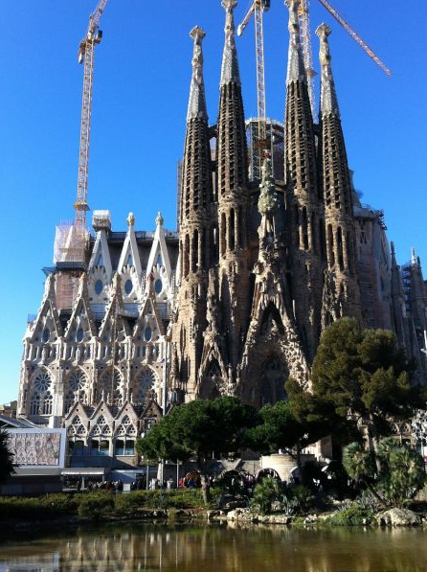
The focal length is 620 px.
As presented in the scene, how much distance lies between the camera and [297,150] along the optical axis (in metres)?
62.8

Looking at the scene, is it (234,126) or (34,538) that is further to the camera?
(234,126)

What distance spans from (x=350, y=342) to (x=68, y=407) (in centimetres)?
3948

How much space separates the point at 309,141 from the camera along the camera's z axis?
63584 mm

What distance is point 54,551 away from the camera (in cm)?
2132

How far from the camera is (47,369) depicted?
66.6 m

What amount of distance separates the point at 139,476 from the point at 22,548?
2178cm

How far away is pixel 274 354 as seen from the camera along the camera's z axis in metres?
57.3

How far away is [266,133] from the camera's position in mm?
76965

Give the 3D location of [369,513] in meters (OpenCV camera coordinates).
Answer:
(6.72, 9.80, 27.08)

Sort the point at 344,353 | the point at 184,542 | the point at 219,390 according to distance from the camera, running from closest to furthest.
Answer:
the point at 184,542
the point at 344,353
the point at 219,390

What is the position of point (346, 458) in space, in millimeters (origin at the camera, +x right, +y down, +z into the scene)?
(6099, 7923, 28796)

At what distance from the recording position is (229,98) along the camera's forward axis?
65.4 metres

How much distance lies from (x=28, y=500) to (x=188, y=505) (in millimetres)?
8339

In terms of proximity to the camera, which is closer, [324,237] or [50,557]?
[50,557]

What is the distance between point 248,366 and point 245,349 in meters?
1.56

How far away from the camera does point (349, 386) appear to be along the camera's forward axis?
33.8 metres

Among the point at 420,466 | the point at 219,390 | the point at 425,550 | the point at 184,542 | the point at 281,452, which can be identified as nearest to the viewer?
the point at 425,550

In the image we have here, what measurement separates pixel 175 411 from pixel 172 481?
718 centimetres

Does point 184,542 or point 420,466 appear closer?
point 184,542

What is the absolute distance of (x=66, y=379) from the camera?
6608 cm

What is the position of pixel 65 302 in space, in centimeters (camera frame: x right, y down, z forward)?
(-1808, 198, 7661)

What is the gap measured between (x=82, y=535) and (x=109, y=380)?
40653 millimetres
